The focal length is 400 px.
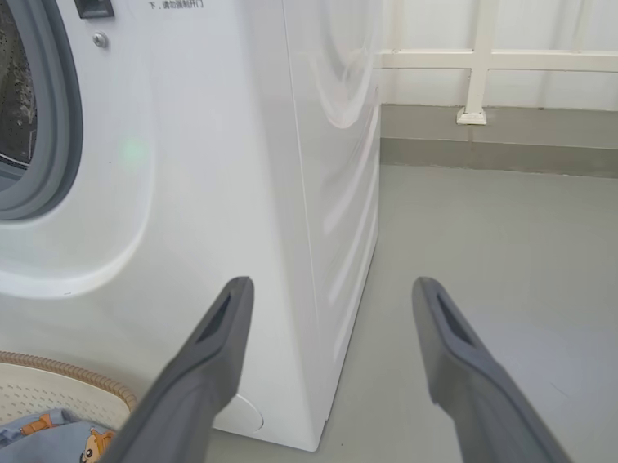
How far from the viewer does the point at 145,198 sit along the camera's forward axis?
27.6 centimetres

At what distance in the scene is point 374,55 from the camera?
50.7cm

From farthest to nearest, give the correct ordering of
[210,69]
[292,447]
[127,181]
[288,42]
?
[292,447]
[127,181]
[288,42]
[210,69]

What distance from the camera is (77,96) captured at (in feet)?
0.841

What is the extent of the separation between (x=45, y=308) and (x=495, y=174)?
901mm

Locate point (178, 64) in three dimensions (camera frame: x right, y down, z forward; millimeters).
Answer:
(-65, -83, 201)

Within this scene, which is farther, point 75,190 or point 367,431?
point 367,431

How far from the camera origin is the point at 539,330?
568 mm

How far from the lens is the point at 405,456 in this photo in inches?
17.61

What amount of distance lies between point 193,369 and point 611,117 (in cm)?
124.2

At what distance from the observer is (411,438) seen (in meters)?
0.463

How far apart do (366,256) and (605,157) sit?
2.138 feet

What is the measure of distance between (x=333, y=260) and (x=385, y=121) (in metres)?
0.766

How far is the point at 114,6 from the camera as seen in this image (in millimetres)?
209

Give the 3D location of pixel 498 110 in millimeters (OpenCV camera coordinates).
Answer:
(509, -326, 1075)

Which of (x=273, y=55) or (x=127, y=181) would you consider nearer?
(x=273, y=55)

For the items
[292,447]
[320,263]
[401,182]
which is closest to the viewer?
[320,263]

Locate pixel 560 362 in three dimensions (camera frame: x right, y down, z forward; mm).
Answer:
(329, 173, 523)

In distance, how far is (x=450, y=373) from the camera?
0.081 meters

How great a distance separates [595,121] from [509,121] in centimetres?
20.9

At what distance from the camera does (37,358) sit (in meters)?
0.428

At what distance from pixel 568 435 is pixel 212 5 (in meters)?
0.541

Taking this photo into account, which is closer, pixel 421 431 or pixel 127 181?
pixel 127 181
